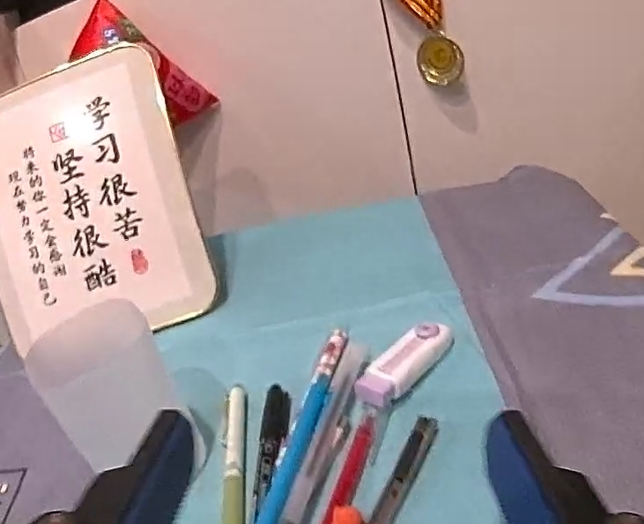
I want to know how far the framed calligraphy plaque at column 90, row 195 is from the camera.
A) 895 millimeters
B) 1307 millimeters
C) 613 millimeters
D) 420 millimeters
D
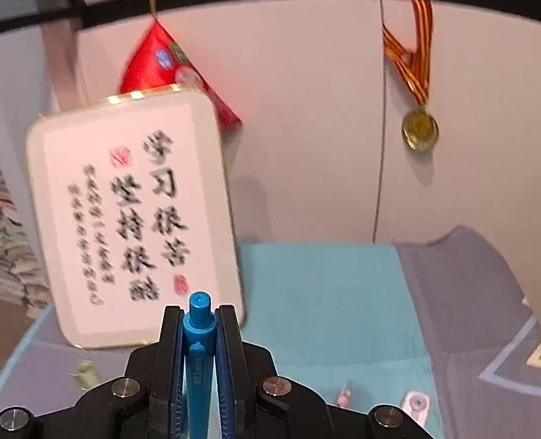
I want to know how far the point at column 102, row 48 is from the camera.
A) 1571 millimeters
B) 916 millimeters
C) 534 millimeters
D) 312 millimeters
C
